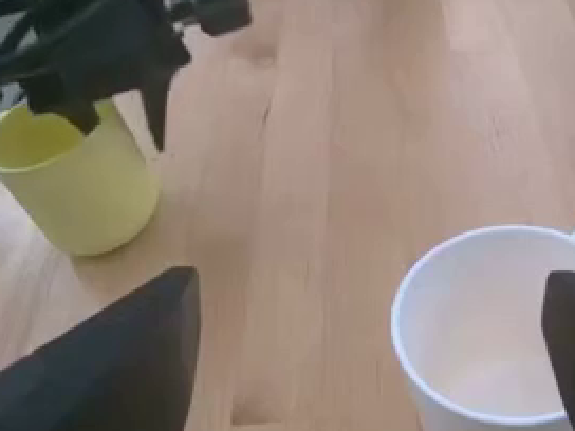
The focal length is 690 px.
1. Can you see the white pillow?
No
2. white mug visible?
Yes
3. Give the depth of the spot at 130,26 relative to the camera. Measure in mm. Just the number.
346
